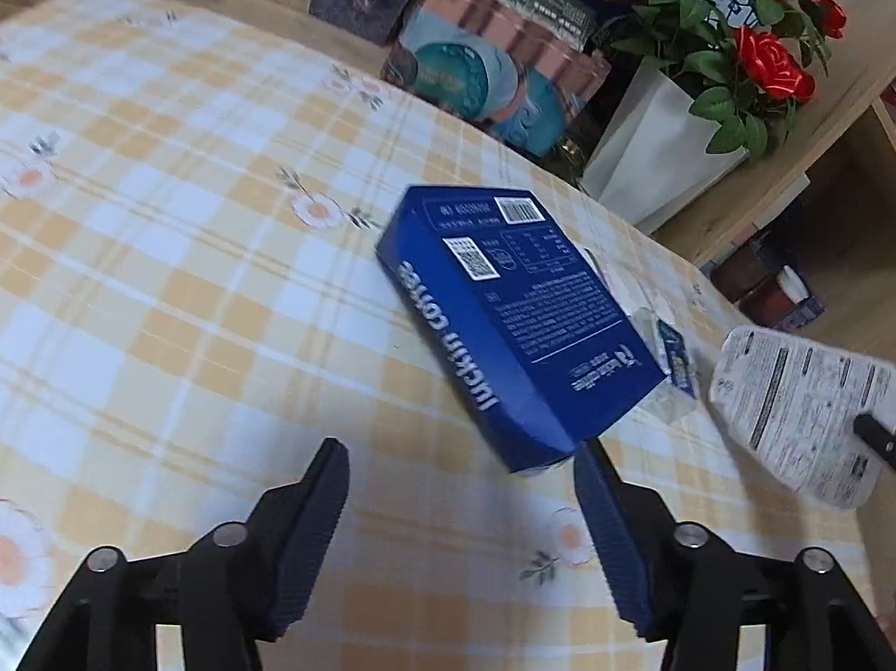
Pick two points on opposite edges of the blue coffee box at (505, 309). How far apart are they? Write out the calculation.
Real size ≈ 15.2 cm
Edges: (411, 186), (601, 434)
Size in pixels = √((601 − 411)² + (434 − 186)²) = 312 px
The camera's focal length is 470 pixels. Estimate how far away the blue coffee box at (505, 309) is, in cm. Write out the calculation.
Depth = focal length × real size / size in pixels = 470 × 15.2 / 312 = 22.9 cm
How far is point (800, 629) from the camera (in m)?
0.046
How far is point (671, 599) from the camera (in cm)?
6.1
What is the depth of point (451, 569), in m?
0.168
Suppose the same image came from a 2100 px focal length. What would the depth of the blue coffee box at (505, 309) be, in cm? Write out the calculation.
Depth = focal length × real size / size in pixels = 2100 × 15.2 / 312 = 102.3 cm
